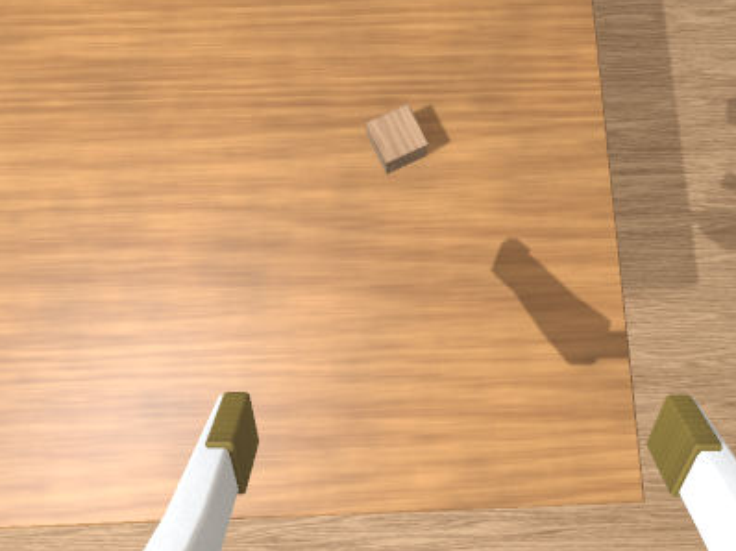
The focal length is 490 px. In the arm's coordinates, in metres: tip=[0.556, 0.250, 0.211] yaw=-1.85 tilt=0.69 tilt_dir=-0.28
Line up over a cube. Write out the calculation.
Cube: pixel (396, 139)
Where the gripper would land if lowered straight down: (418, 347)
Gap right in the picture ≈ -0.015 m
Gap up in the picture ≈ 0.122 m
Picture right, in the arm's axes = (cos(yaw), sin(yaw)) = (cos(-1.85), sin(-1.85)) = (-0.276, -0.961)
Picture up, in the arm's axes = (-sin(yaw), cos(yaw)) = (0.961, -0.276)
Move = gap right × picture right + gap up × picture up = -0.015 × (-0.276, -0.961) + 0.122 × (0.961, -0.276) = (0.121, -0.019) m
Target = tip + move = (0.556, 0.250) + (0.121, -0.019) = (0.677, 0.231) m
Distance to move = √(0.121² + (-0.019)²) = 0.122 m
Lined up to begin with (within 0.02 m)? 0.122 ≥ 0.02, so no
